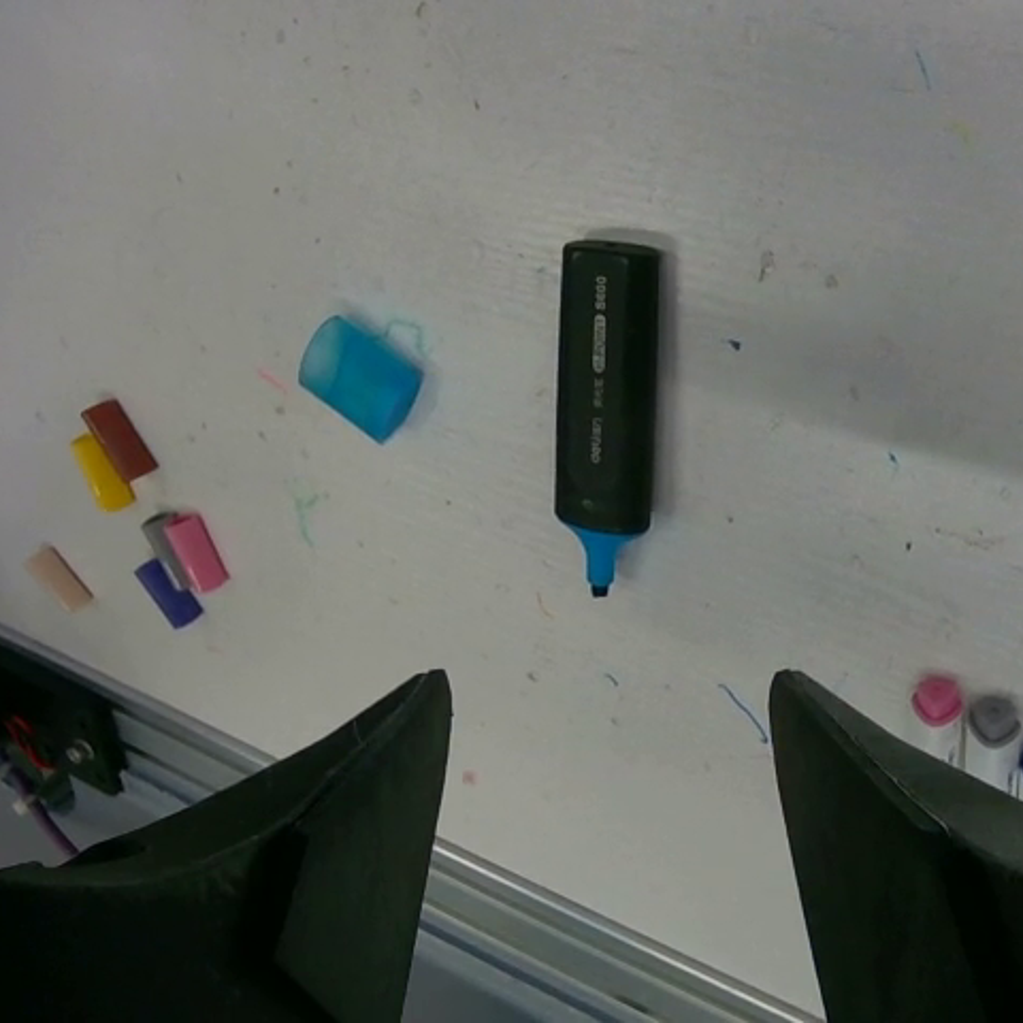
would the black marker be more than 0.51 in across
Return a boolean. True
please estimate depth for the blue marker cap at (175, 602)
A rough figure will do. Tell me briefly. Estimated at 14 in.
